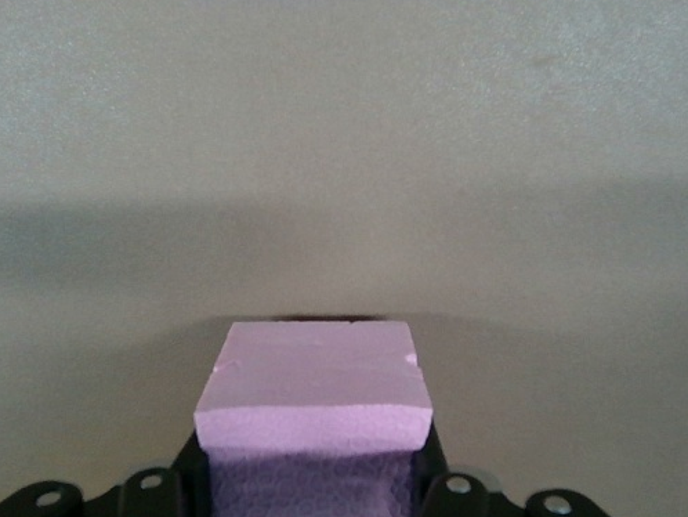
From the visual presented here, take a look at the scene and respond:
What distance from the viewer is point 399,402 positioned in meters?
0.13

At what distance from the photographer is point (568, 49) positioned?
0.18 m

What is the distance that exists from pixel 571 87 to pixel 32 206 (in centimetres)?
19.7

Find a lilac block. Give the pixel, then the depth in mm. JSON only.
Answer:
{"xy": [317, 447], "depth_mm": 130}

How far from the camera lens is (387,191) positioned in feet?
0.63

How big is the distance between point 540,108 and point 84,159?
0.534 ft

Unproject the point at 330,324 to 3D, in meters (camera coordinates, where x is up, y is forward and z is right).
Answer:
(-0.022, 0.182, -0.004)

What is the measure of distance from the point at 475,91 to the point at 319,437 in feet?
0.41

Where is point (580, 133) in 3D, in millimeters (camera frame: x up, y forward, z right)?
(44, 187, 84)

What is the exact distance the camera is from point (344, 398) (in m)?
0.13

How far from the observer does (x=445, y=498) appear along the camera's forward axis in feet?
0.37

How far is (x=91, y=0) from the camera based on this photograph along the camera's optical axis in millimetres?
180

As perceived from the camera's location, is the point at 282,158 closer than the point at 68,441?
Yes

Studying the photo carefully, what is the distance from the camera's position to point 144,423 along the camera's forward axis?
0.21 metres

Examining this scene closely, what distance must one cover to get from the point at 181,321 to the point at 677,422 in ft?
0.65

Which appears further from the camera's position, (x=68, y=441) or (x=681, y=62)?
(x=68, y=441)

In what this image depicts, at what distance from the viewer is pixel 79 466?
21.7cm
